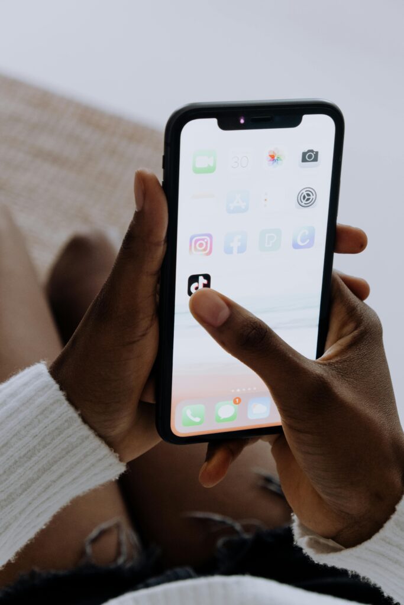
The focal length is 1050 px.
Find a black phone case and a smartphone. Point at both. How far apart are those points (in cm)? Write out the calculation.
Black phone case: pixel (173, 242), depth ≈ 43.5 cm
Smartphone: pixel (244, 252), depth ≈ 45.1 cm
Difference across the image ≈ 3.0 cm
Depth difference = 45.1 − 43.5 = 1.6 cm
Straight-line distance = √(difference across the image² + depth difference²) = √(3.0² + 1.6²) = 3.4 cm
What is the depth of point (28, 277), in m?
0.597
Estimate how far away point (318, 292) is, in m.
0.474
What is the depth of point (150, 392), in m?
0.474
